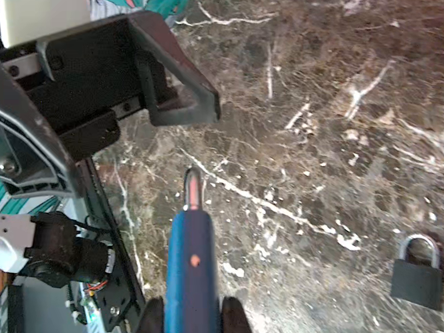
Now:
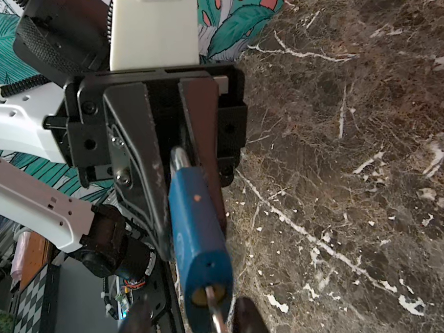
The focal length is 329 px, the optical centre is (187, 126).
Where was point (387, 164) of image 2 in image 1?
[314, 114]
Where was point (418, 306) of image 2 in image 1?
[354, 241]
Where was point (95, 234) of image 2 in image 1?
[40, 244]
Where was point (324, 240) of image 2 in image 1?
[267, 199]
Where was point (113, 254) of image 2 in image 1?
[66, 258]
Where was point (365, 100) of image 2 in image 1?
[288, 56]
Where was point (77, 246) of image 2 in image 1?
[23, 261]
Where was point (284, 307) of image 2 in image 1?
[240, 272]
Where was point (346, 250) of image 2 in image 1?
[288, 203]
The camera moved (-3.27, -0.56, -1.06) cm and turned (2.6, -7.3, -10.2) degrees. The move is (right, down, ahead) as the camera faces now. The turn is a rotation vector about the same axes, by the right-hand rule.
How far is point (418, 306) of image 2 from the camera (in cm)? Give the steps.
In image 1: (354, 241)
Lens distortion: small, but non-square pixels can throw off triangulation
Depth ~ 28.6 cm
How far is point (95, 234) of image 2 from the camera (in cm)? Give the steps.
In image 1: (40, 244)
Lens distortion: small, but non-square pixels can throw off triangulation
Depth ~ 49.4 cm
